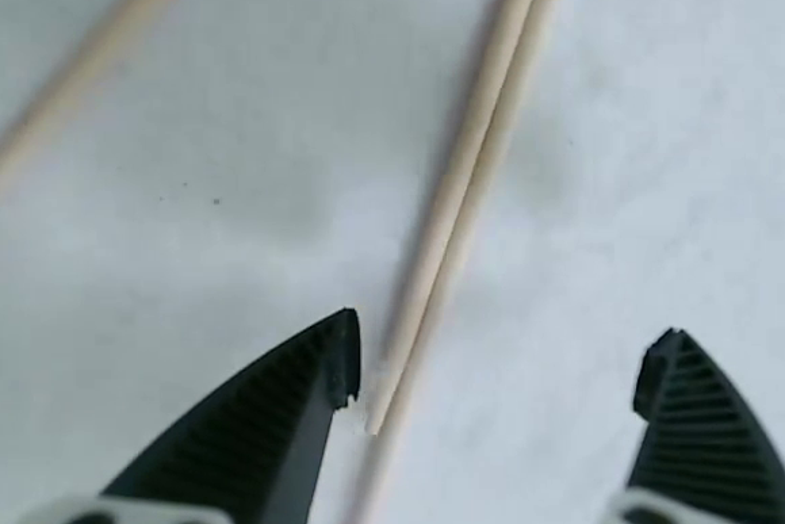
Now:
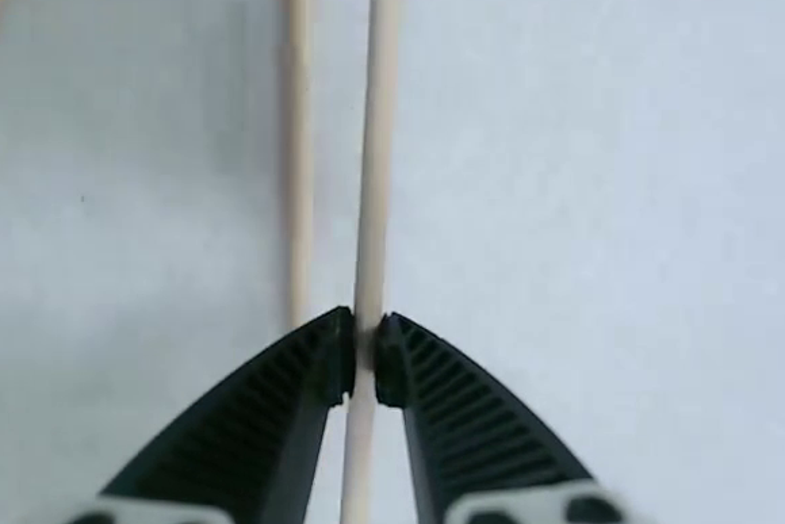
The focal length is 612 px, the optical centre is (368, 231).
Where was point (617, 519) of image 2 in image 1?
on the gripper
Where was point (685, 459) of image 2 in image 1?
out of view
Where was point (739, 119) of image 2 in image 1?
out of view
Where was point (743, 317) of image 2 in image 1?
out of view
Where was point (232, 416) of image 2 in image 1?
on the gripper
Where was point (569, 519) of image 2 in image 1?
on the gripper
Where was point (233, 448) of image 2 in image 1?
on the gripper
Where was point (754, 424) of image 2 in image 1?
out of view
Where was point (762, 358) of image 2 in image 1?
out of view
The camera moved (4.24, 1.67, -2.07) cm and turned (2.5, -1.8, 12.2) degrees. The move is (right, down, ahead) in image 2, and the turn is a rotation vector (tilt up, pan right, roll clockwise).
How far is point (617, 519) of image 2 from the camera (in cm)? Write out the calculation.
Match in image 1: it moves with the camera, so can't triangulate
Depth ≈ 7.7 cm
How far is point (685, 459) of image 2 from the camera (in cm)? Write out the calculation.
Match in image 1: out of view, so can't triangulate
Depth ≈ 21.7 cm
